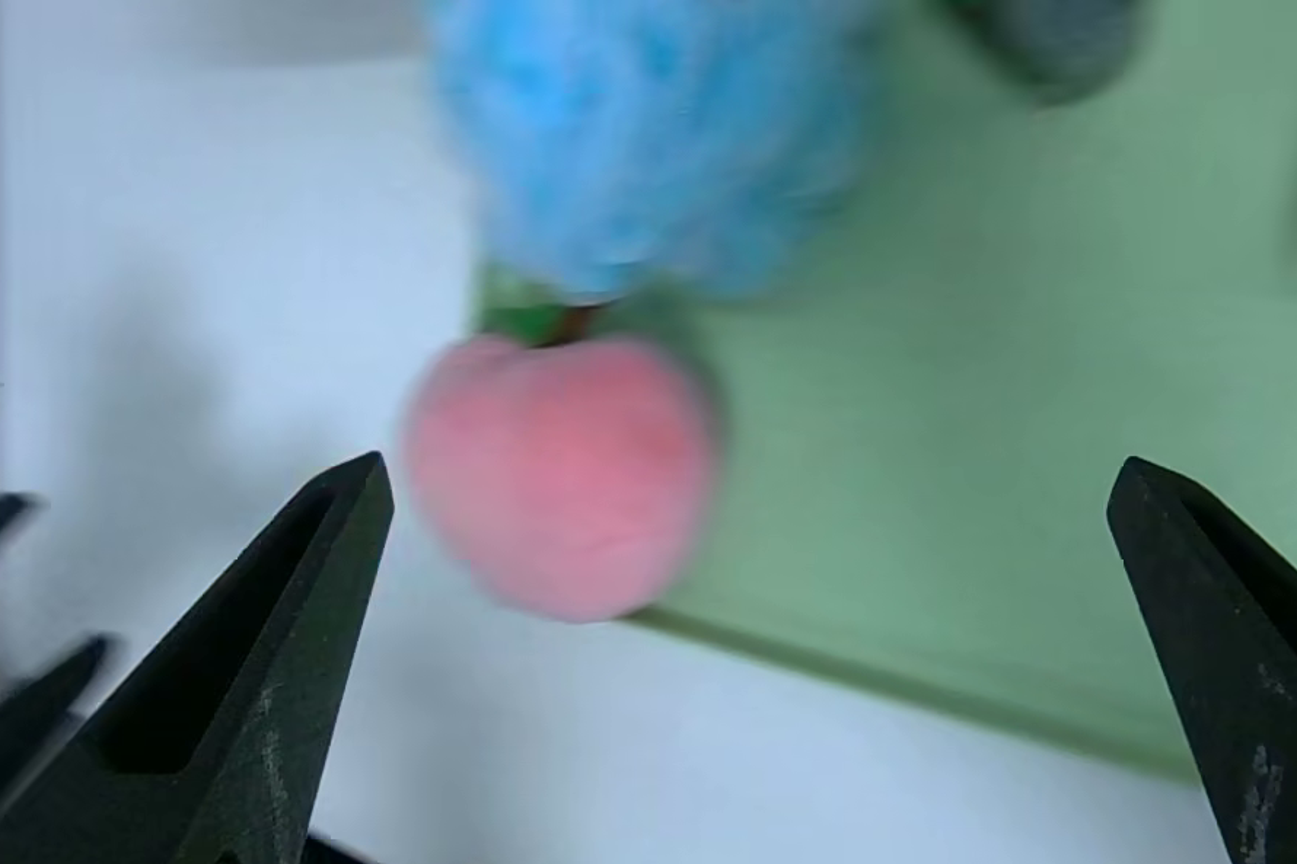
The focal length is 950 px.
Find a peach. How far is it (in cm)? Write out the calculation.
Location: (557, 472)
Opposite edges: (409, 476), (715, 483)
Size in the image = √((715 - 409)² + (483 - 476)²) = 306 px
Actual size ≈ 10.5 cm
Depth = focal length · actual size / size in the image = 950 · 10.5 / 306 = 32.6 cm
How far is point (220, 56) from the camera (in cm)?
50.8
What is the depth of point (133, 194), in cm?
54.7
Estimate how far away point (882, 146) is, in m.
0.330
